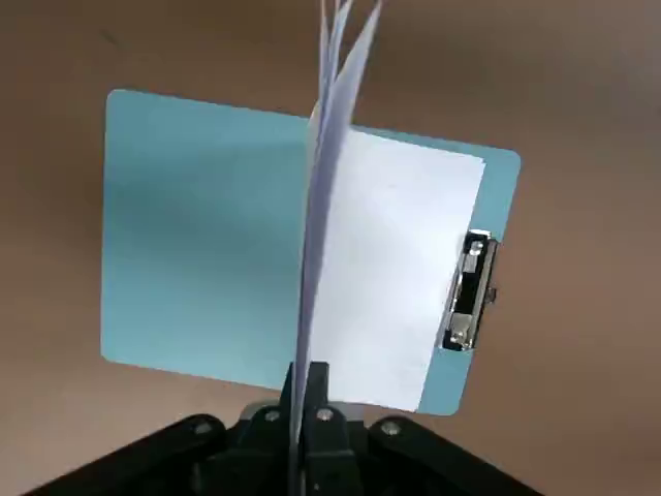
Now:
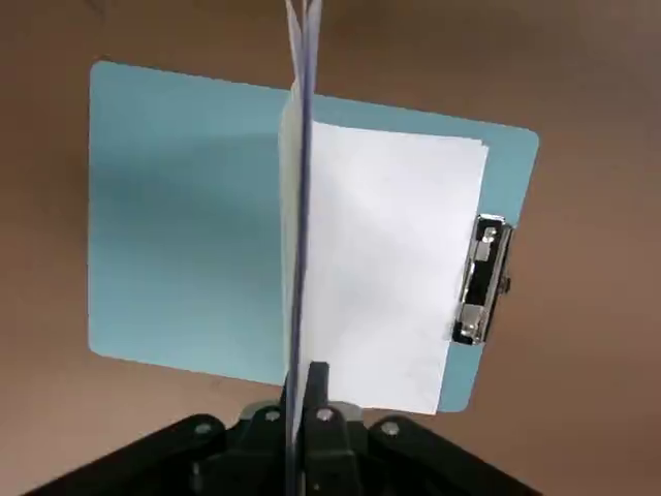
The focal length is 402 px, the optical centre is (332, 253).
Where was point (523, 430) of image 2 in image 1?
[510, 433]
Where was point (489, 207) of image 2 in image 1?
[476, 222]
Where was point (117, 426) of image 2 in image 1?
[125, 427]
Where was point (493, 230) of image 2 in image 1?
[479, 244]
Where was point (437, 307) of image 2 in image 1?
[428, 315]
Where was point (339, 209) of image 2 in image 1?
[336, 223]
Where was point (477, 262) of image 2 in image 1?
[465, 274]
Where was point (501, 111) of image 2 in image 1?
[486, 134]
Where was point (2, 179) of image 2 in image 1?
[25, 193]
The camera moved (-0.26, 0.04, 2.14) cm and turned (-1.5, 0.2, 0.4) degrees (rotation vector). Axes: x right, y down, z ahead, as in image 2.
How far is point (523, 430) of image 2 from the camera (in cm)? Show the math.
Match in image 1: (510, 433)
Lens distortion: small
Without the rotation = (510, 433) rotated by (1.5, -0.2, -0.4) degrees = (508, 419)
Shift in x = 508 - 523 = -15 px
Pixels from centre = 508 - 332 = 176 px
Depth = (focal length × move right - pixels from centre × move ahead) / shift = (402 × (-0.26) - 176 × 2.14) / (-15) = (-104.52 - 376.64) / (-15) = -481.16 / (-15) = 32.1 cm
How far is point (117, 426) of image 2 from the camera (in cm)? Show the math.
Match in image 1: (125, 427)
Lens distortion: small
Without the rotation = (125, 427) rotated by (1.5, -0.2, -0.4) degrees = (127, 416)
Shift in x = 127 - 117 = 10 px
Pixels from centre = 127 - 332 = -205 px
Depth = (focal length × move right - pixels from centre × move ahead) / shift = (402 × (-0.26) - (-205) × 2.14) / 10 = (-104.52 - (-438.7)) / 10 = 334.18 / 10 = 33.4 cm
